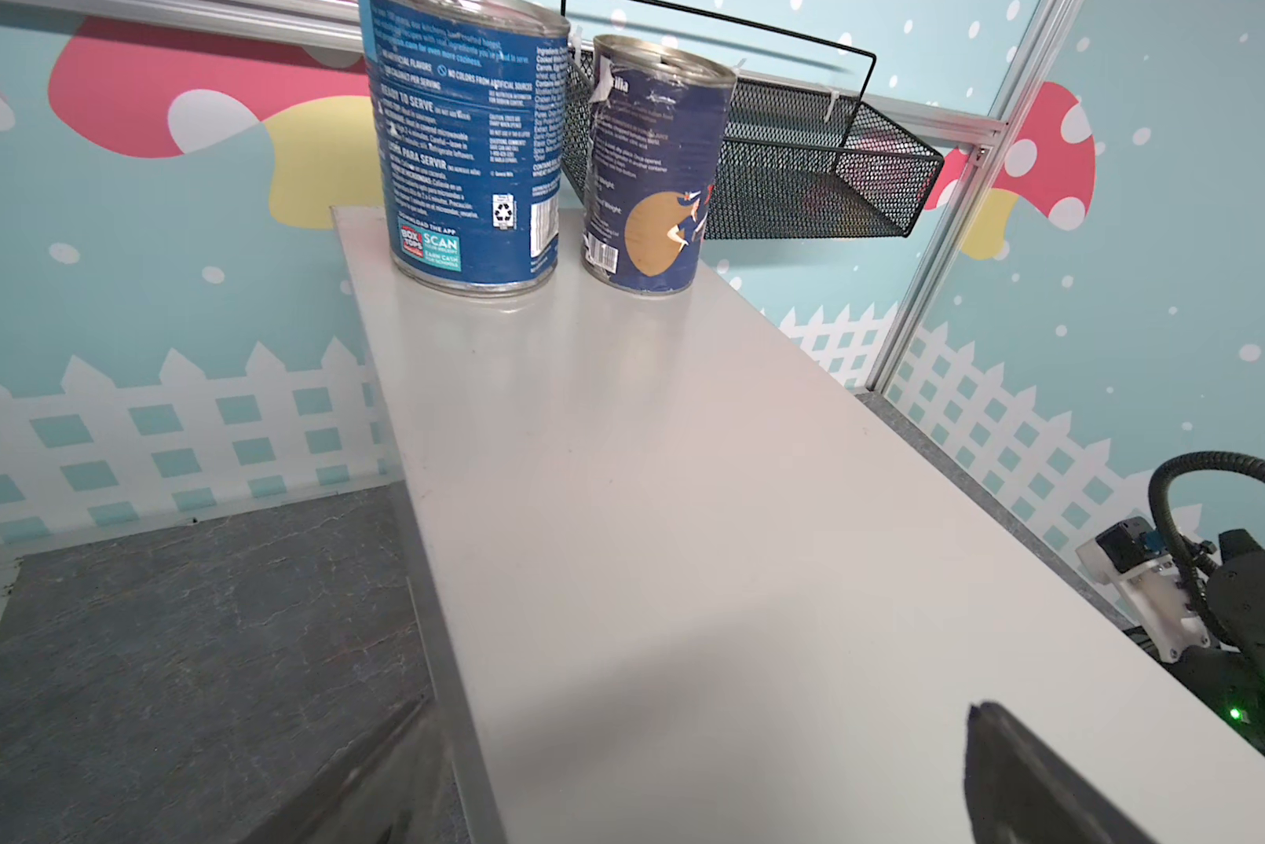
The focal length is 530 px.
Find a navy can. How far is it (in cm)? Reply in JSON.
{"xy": [464, 48], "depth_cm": 20.4}
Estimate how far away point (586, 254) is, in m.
0.309
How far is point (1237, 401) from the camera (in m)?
0.619
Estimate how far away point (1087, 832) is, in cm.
6.5
